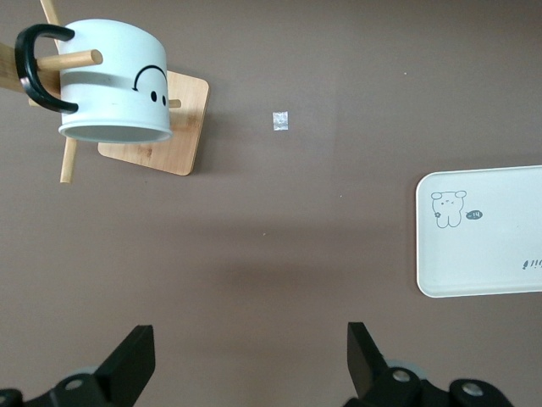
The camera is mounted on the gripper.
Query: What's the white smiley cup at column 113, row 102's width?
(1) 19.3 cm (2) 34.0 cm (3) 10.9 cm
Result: (3)
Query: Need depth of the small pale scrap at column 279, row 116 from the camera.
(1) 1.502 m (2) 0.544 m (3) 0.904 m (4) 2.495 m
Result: (2)
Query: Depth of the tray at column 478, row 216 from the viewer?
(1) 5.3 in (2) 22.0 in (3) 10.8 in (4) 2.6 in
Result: (2)
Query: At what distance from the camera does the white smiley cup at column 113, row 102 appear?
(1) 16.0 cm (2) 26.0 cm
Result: (2)
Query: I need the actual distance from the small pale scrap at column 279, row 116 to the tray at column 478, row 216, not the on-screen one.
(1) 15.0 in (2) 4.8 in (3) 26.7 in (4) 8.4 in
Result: (1)
